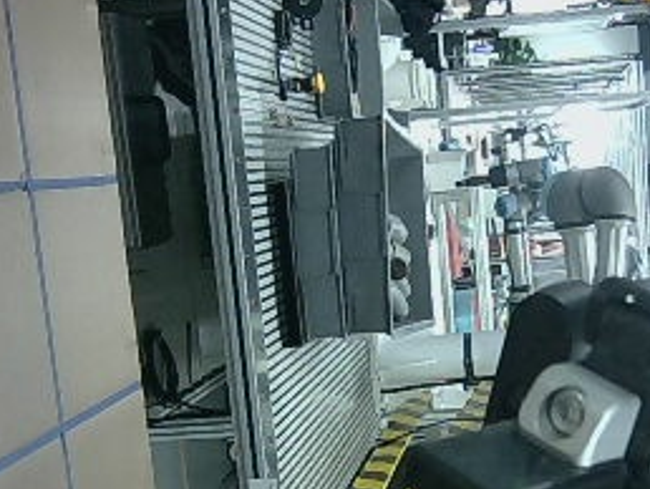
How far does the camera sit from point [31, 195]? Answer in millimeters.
1157 mm.

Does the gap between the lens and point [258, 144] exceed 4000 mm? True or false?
False.

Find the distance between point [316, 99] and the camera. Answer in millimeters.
2505 mm.

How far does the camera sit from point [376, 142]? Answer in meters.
2.168 m.

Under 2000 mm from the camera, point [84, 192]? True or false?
True.

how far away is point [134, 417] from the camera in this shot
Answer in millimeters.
1374 mm.

